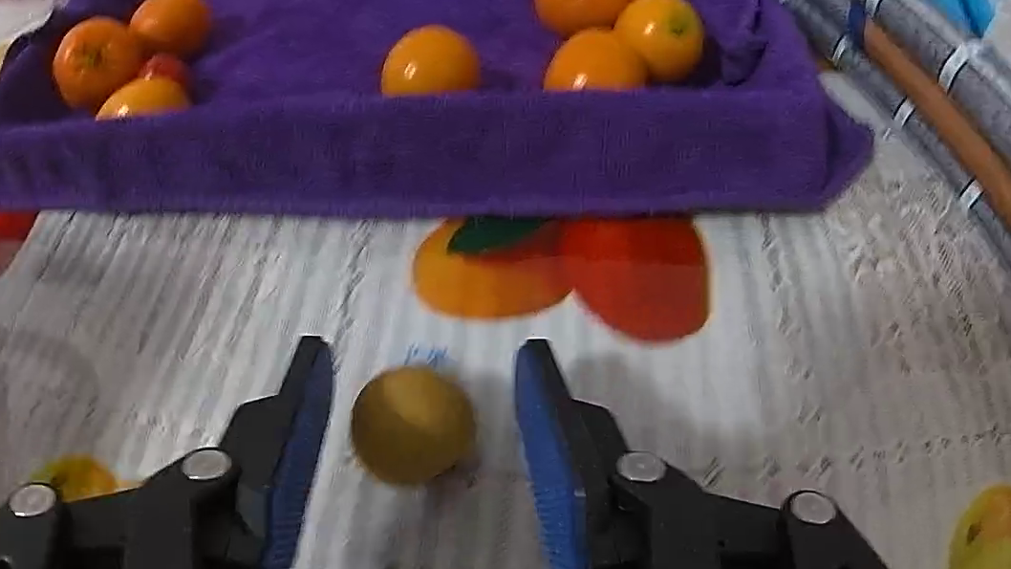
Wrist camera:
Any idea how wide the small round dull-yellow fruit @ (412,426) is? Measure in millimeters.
27 millimetres.

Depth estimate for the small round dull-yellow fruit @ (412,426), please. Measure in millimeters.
111 millimetres.

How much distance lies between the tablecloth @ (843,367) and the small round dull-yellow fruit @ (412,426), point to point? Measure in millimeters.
112 millimetres.

